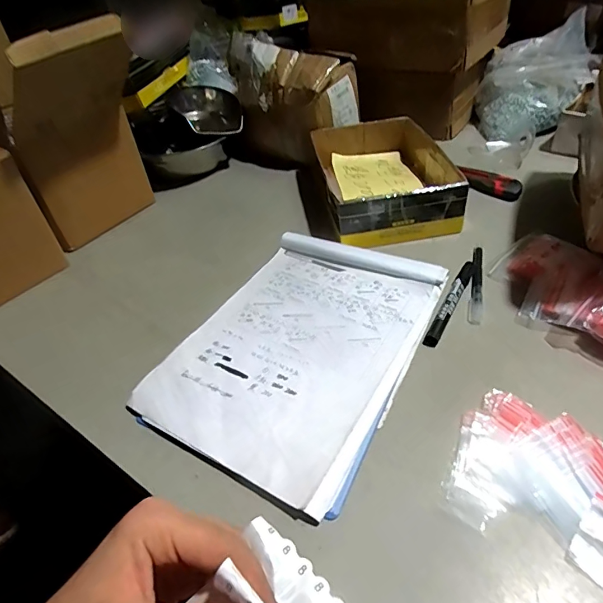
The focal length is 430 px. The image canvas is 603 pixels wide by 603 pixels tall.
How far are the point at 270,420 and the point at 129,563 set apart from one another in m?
0.198

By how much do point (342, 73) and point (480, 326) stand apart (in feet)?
1.577

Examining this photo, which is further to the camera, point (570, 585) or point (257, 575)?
point (570, 585)

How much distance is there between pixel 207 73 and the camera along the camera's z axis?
2.833 ft

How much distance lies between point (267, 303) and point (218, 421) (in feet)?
0.513

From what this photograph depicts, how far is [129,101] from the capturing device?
71.7cm

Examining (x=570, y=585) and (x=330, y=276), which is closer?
(x=570, y=585)

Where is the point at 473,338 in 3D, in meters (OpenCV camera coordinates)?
(0.181, 0.039, 0.452)

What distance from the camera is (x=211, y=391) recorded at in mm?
427

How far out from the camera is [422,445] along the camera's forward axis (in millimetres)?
374

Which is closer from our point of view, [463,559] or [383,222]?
[463,559]

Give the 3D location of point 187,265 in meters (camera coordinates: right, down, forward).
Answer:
(-0.207, -0.065, 0.784)

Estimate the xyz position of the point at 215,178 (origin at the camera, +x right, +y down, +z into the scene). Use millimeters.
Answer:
(-158, -228, 794)

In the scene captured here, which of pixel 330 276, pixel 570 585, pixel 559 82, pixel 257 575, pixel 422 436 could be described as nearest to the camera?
pixel 257 575

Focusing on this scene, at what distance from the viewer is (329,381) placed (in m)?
0.419

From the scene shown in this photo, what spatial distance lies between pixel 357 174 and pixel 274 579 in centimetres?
59.4

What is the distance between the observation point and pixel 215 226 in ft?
2.597

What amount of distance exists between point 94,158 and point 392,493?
67.7 centimetres

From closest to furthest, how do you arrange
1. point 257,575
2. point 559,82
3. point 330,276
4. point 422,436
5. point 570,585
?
point 257,575, point 570,585, point 422,436, point 330,276, point 559,82

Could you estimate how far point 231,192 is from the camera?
0.796 m

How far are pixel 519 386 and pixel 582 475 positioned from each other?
3.68 inches

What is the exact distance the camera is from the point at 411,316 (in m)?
0.470

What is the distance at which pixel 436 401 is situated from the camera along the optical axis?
40.4cm
